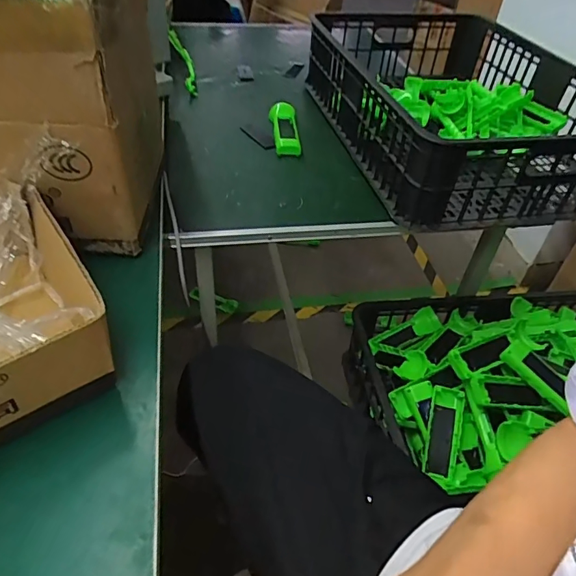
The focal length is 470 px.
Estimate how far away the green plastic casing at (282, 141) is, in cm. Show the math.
Edges: (280, 101), (289, 156)
True span ~ 9.6 cm
Apparent span = sqrt((289 - 280)**2 + (156 - 101)**2) = 56 px
Distance = focal length * true span / apparent span = 470 * 9.6 / 56 = 80.6 cm
